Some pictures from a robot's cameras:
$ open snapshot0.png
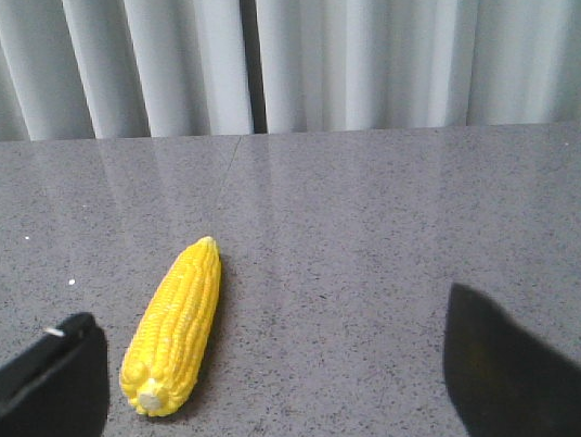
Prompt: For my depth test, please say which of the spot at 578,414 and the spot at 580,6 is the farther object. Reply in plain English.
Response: Given the spot at 578,414 and the spot at 580,6, the farther one from the lens is the spot at 580,6.

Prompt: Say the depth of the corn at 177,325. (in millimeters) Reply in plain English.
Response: The z-distance from the camera to the corn at 177,325 is 365mm.

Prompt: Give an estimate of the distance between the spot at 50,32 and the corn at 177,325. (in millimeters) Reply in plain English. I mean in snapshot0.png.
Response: distance from the spot at 50,32 to the corn at 177,325 is roughly 559mm

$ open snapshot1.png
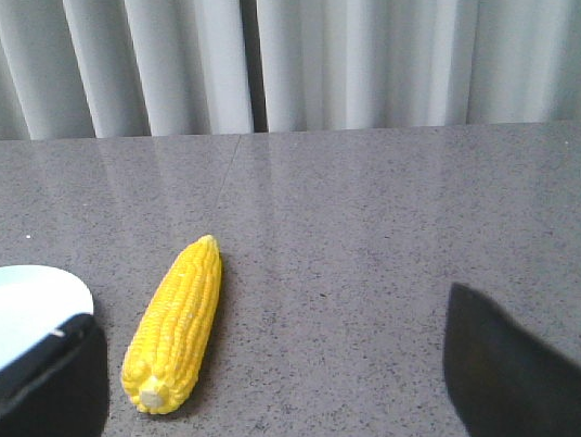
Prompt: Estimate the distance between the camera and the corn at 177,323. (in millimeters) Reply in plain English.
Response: Seen from the camera, the corn at 177,323 lies at a depth of 368mm.

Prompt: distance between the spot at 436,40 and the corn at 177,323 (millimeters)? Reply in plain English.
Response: The actual distance between the spot at 436,40 and the corn at 177,323 is close to 525mm.

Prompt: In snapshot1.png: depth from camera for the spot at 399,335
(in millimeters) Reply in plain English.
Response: Looking through the camera, the spot at 399,335 is about 412mm away.

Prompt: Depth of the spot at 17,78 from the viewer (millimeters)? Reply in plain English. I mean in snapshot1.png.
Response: The scene depth at the spot at 17,78 is 748mm.

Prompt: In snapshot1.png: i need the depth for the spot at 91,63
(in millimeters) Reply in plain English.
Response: Relative to the camera, the spot at 91,63 sits at a depth of 736mm.

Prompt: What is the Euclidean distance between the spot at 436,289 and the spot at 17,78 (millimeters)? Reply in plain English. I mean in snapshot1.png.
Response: The spot at 436,289 and the spot at 17,78 sit about 643mm from each other.

